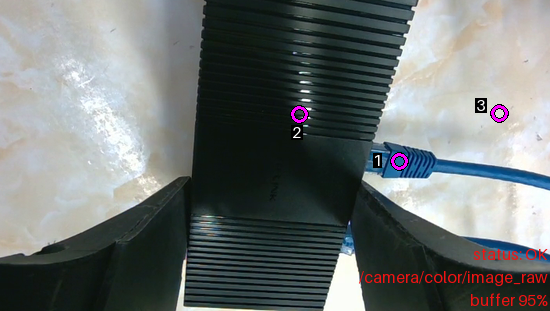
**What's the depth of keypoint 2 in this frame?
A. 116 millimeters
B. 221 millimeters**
A

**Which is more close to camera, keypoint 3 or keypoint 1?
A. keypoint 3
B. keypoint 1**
B

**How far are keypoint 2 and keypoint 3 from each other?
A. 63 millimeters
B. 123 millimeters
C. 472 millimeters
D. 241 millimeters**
B

